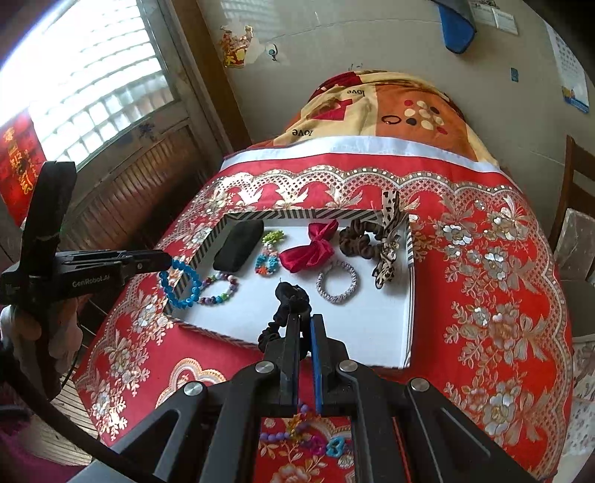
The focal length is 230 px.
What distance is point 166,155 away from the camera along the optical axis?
0.58 metres

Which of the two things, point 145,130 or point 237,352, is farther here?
point 145,130

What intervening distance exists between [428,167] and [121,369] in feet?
2.23

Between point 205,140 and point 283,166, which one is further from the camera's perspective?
point 205,140

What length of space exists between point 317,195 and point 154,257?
325mm

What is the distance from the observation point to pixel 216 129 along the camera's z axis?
0.73 meters

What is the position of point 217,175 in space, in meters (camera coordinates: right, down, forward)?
(-0.235, -0.252, 0.592)

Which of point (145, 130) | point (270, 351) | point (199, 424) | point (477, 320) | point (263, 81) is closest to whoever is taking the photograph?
point (199, 424)

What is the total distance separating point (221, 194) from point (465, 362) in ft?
1.95

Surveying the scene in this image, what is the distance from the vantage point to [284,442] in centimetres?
18.4

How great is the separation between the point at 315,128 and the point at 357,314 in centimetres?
46.0

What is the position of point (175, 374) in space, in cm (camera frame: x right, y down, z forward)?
(-17.6, 15.7, 26.3)

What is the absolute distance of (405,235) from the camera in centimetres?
30.2

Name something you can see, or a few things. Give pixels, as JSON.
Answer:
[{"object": "blue bead bracelet", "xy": [180, 284]}]

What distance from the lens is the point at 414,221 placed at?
340mm

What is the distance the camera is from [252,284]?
0.33 metres

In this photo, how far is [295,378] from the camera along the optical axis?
2.89 inches

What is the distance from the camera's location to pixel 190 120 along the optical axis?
0.62 meters
